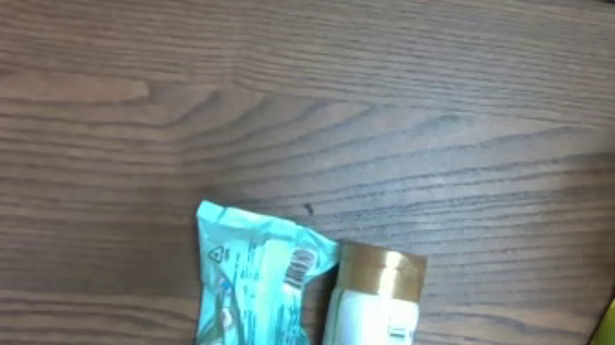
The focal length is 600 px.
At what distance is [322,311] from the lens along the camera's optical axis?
0.345 metres

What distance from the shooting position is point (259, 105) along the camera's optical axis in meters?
0.365

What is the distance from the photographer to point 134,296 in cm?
35.1

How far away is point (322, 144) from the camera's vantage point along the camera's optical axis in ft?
1.192

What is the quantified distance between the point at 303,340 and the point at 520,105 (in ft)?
0.649

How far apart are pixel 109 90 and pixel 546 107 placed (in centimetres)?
26.6

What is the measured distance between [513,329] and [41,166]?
11.41 inches

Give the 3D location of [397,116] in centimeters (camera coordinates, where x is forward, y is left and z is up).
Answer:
(36.6, -5.6, 3.5)

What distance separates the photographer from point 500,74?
37.1cm

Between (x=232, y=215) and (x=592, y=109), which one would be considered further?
(x=592, y=109)

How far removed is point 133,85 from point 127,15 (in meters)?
0.042

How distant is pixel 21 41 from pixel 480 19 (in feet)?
0.890

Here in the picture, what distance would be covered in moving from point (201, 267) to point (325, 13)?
169 mm

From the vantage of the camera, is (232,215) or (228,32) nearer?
(232,215)

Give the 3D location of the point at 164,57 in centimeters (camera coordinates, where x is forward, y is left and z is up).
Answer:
(36.6, 8.1, 6.7)

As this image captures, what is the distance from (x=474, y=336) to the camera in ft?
1.159

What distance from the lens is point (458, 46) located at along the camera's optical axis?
372 mm

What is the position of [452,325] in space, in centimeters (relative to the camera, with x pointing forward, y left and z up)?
(35.4, -8.8, -9.3)

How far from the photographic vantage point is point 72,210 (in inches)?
13.99

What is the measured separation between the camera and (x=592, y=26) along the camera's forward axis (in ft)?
1.237
